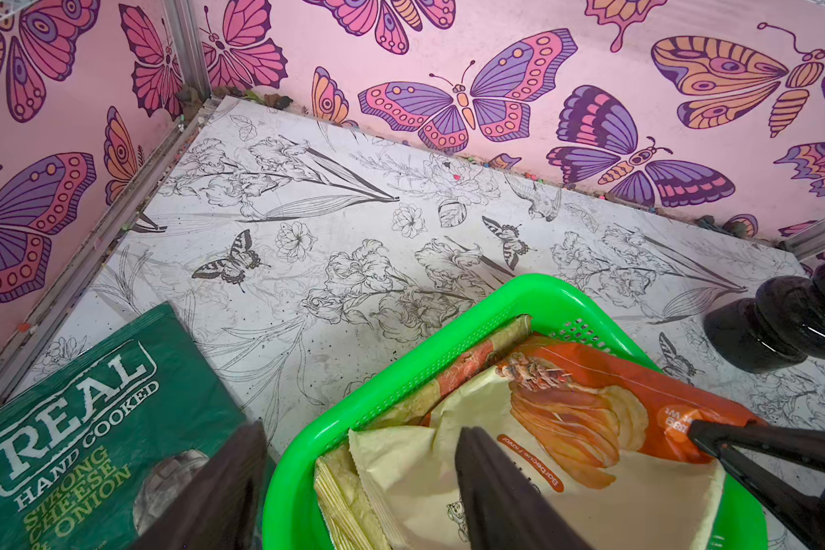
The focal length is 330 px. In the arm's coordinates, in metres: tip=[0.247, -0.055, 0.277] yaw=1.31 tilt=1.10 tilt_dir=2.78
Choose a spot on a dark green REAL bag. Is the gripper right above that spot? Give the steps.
Dark green REAL bag: at (70, 469)
Going straight down, the gripper lands at: (315, 485)
Error right in the picture ≈ -0.201 m
Error up in the picture ≈ 0.012 m
Picture right, in the arm's axes = (cos(yaw), sin(yaw)) = (cos(1.31), sin(1.31)) = (0.258, 0.966)
Picture up, in the arm's axes = (-sin(yaw), cos(yaw)) = (-0.966, 0.258)
Move = error right × picture right + error up × picture up = -0.201 × (0.258, 0.966) + 0.012 × (-0.966, 0.258) = (-0.063, -0.191) m
New position = tip + move = (0.247, -0.055) + (-0.063, -0.191) = (0.184, -0.246) m
Distance to move = √((-0.063)² + (-0.191)²) = 0.201 m
Lined up (within 0.02 m)? 0.201 ≥ 0.02, so no
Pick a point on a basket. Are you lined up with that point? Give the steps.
Basket: at (562, 310)
Going straight down, the gripper lands at: (315, 485)
Error right in the picture ≈ 0.252 m
Error up in the picture ≈ 0.148 m
Picture right, in the arm's axes = (cos(yaw), sin(yaw)) = (cos(1.31), sin(1.31)) = (0.258, 0.966)
Picture up, in the arm's axes = (-sin(yaw), cos(yaw)) = (-0.966, 0.258)
Move = error right × picture right + error up × picture up = 0.252 × (0.258, 0.966) + 0.148 × (-0.966, 0.258) = (-0.078, 0.282) m
New position = tip + move = (0.247, -0.055) + (-0.078, 0.282) = (0.169, 0.227) m
Distance to move = √((-0.078)² + 0.282²) = 0.293 m
Lined up (within 0.02 m)? 0.293 ≥ 0.02, so no
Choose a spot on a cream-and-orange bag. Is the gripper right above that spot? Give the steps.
Cream-and-orange bag: at (589, 418)
Going straight down, the gripper lands at: (315, 485)
Error right in the picture ≈ 0.206 m
Error up in the picture ≈ 0.038 m
Picture right, in the arm's axes = (cos(yaw), sin(yaw)) = (cos(1.31), sin(1.31)) = (0.258, 0.966)
Picture up, in the arm's axes = (-sin(yaw), cos(yaw)) = (-0.966, 0.258)
Move = error right × picture right + error up × picture up = 0.206 × (0.258, 0.966) + 0.038 × (-0.966, 0.258) = (0.016, 0.209) m
New position = tip + move = (0.247, -0.055) + (0.016, 0.209) = (0.263, 0.154) m
Distance to move = √(0.016² + 0.209²) = 0.210 m
Lined up (within 0.02 m)? 0.210 ≥ 0.02, so no
